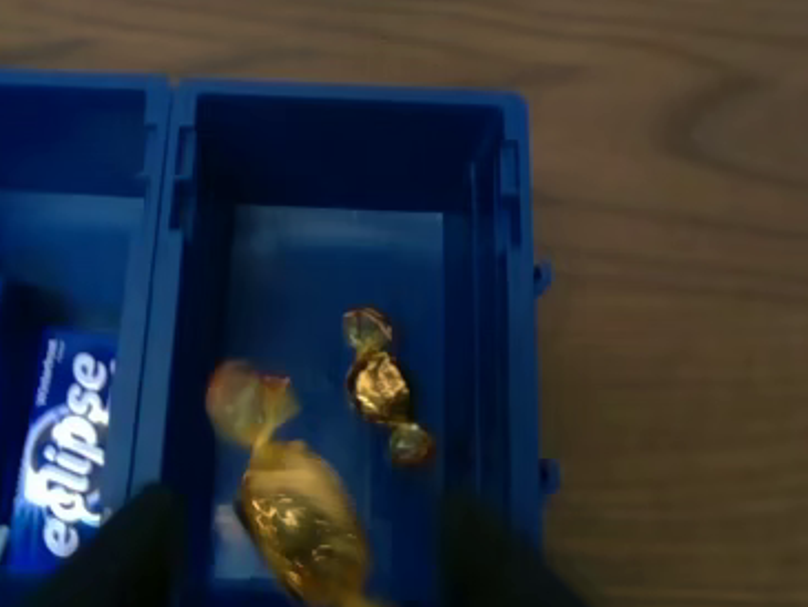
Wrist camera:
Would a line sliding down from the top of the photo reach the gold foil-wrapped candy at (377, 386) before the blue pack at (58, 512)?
Yes
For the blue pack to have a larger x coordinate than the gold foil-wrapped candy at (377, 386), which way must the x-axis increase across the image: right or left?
Left
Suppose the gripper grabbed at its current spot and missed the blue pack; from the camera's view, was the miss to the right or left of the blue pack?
Right
